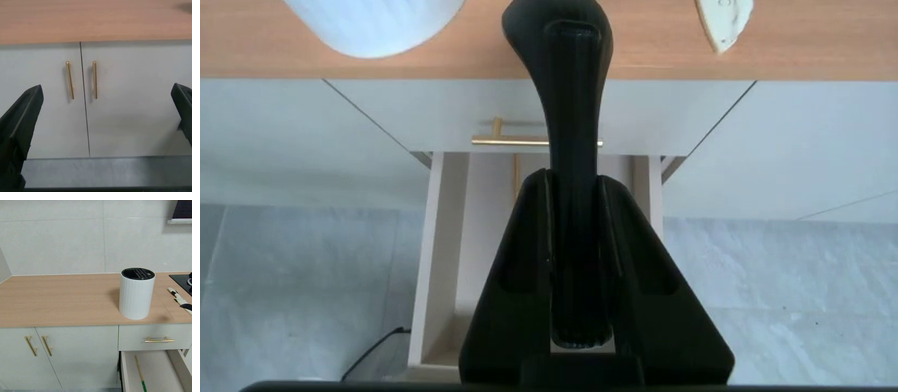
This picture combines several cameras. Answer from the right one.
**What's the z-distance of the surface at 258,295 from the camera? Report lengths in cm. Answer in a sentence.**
The surface at 258,295 is at a depth of 108 centimeters.

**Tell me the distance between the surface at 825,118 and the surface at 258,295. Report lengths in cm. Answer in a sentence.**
In the real scene, the surface at 825,118 and the surface at 258,295 are separated by 144 centimeters, point to point.

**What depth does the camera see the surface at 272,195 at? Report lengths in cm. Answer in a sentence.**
Along the camera's viewing axis, the surface at 272,195 is 82 centimeters out.

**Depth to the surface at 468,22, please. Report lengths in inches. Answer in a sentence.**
The surface at 468,22 has a depth from the camera of 12 inches.

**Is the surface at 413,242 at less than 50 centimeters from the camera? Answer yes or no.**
No

